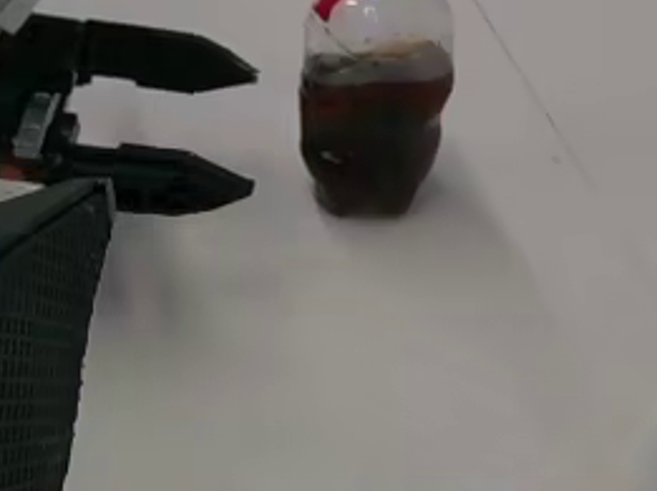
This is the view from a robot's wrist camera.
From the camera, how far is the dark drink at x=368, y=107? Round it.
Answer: The depth is 42 cm.
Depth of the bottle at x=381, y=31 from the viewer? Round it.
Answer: 41 cm, roughly.
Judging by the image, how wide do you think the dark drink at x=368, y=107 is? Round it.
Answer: Roughly 6 cm.
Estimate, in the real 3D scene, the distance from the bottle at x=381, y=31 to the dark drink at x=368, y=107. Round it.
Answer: They're about 3 cm apart.
